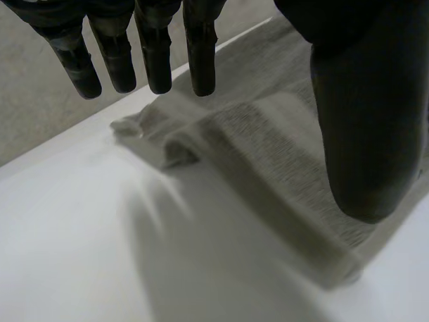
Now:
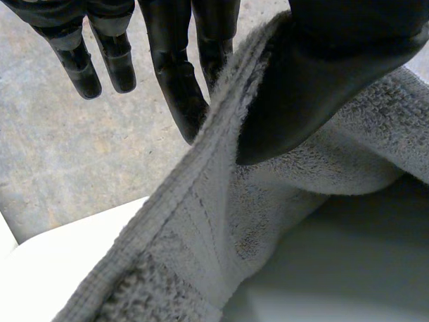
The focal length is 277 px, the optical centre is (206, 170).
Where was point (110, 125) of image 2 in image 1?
[15, 38]
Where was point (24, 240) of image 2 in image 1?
out of view
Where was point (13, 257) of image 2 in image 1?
out of view
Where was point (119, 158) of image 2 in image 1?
[41, 78]
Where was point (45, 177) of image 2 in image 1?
out of view
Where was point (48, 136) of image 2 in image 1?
out of view
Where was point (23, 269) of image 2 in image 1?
out of view
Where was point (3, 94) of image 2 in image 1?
out of view
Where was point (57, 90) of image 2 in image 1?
out of view
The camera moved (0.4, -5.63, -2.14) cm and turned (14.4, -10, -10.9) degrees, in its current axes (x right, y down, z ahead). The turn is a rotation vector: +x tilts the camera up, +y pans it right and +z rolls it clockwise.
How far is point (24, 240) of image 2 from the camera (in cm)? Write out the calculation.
Same point in image 1: out of view, so can't triangulate
Estimated depth ≈ 64.6 cm
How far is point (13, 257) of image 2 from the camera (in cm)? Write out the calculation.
Same point in image 1: out of view, so can't triangulate
Estimated depth ≈ 55.8 cm
